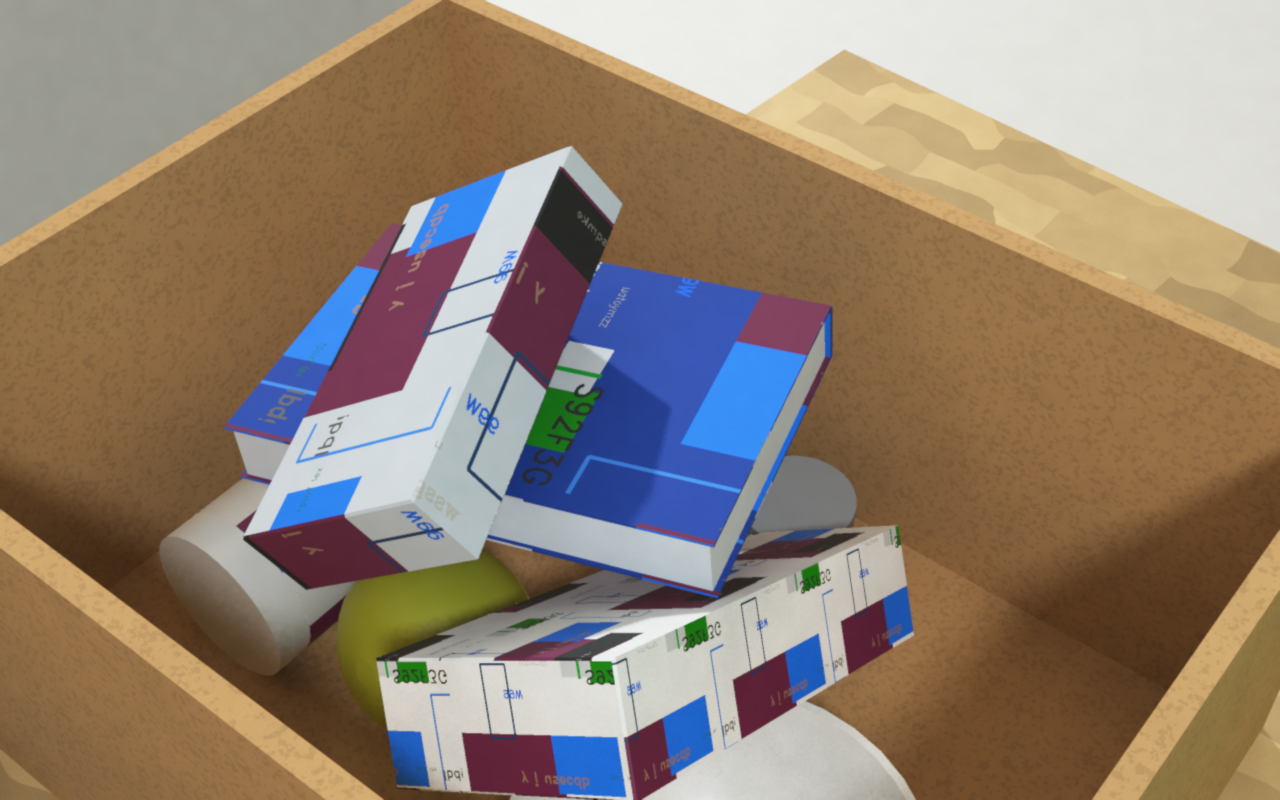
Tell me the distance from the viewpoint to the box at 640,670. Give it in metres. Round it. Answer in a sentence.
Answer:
I'd estimate 0.46 meters.
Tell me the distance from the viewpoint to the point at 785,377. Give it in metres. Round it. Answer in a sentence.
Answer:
I'd estimate 0.55 meters.
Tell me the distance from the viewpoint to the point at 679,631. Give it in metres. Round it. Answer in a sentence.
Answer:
I'd estimate 0.48 meters.
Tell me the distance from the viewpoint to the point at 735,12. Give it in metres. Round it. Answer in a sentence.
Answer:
I'd estimate 2.26 meters.
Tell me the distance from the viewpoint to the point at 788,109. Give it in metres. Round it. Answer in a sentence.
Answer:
I'd estimate 0.92 meters.
